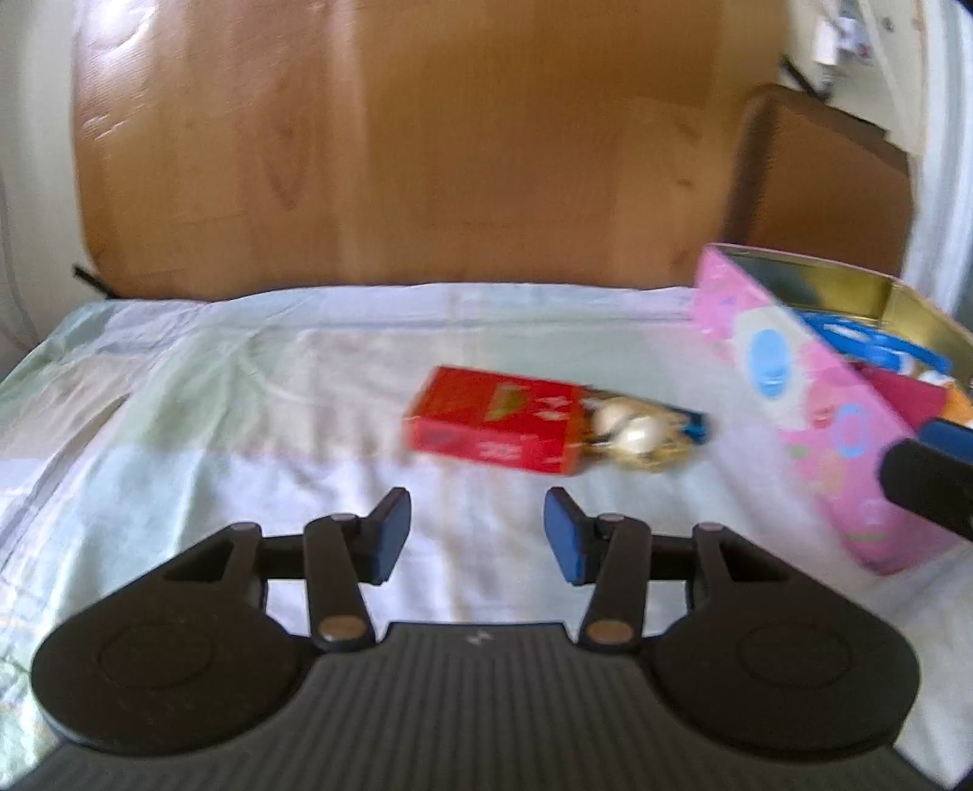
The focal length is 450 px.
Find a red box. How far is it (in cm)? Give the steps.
Position in the image: (481, 415)
Endpoints: (412, 407), (583, 431)
Size in pixels = sqrt((583 - 412)**2 + (431 - 407)**2) = 173 px
True size ~ 8.8 cm
Distance = focal length * true size / size in pixels = 450 * 8.8 / 173 = 22.9 cm
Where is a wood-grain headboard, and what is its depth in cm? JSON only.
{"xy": [255, 143], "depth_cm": 33.1}
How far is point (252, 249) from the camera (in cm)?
39.3
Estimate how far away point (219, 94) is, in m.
0.296
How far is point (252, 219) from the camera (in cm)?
37.5
